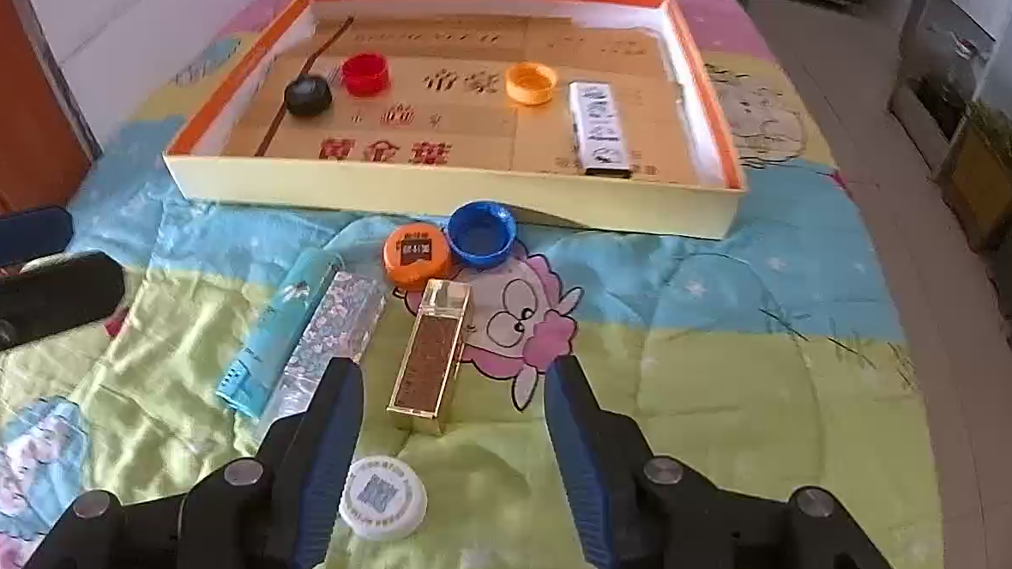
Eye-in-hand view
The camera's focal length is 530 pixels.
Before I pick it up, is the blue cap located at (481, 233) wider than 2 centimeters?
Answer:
yes
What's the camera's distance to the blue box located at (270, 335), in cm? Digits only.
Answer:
20.8
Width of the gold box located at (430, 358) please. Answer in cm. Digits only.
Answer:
2.0
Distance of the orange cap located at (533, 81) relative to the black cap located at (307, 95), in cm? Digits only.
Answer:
14.1
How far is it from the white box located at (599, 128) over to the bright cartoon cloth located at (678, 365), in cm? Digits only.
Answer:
13.7
